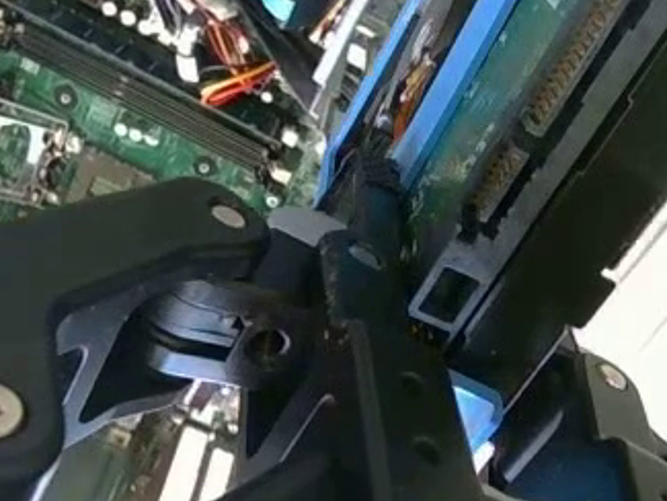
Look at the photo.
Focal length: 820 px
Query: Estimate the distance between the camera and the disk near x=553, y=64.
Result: 11.6cm
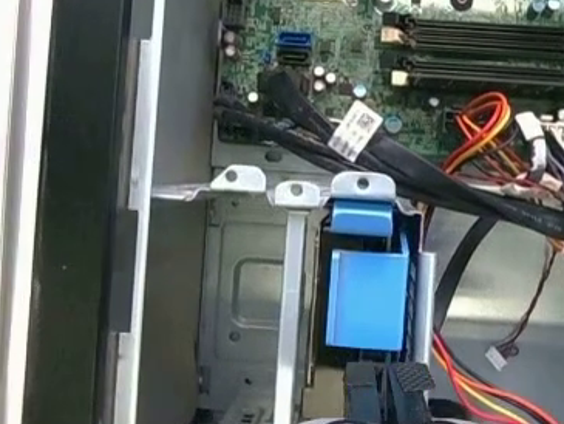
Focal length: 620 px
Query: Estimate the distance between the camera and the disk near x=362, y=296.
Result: 16.9cm
